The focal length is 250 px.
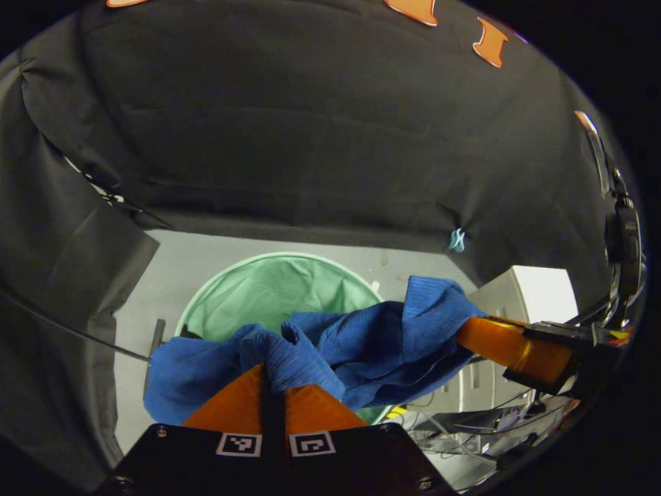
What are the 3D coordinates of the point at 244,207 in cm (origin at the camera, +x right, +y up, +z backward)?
(-30.4, 16.9, -83.8)

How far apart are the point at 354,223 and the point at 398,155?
385mm

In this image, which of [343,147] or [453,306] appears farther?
[343,147]

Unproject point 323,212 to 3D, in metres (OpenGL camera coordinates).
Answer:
(-0.022, 0.155, -0.933)

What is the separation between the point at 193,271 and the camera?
0.804 meters

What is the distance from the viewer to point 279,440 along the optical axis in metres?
0.064

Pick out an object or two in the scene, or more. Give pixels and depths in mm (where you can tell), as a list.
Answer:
- blue garment (368, 350)
- green hamper (260, 288): 488 mm

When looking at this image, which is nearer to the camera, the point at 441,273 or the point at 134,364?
the point at 134,364

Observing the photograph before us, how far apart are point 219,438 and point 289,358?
74 mm

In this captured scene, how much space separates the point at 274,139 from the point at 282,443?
0.711 m

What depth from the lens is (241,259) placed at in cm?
90.7

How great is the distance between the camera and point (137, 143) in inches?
19.48

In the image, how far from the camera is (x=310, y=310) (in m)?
0.580

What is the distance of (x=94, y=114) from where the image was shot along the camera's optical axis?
0.344 m

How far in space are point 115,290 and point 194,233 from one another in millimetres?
427

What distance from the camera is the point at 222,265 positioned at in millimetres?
861

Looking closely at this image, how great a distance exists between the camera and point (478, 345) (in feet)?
0.432
